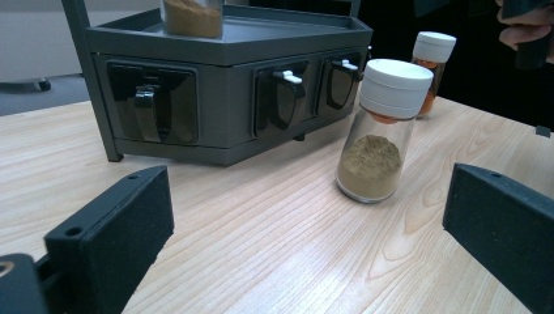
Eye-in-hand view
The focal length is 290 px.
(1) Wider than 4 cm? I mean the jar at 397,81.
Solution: Yes.
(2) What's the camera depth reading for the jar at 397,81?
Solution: 26.1 cm.
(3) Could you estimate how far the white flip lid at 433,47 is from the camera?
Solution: 50.6 cm.
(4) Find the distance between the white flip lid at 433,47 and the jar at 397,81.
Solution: 32.4 cm.
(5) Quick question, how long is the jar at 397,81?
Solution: 15.6 cm.
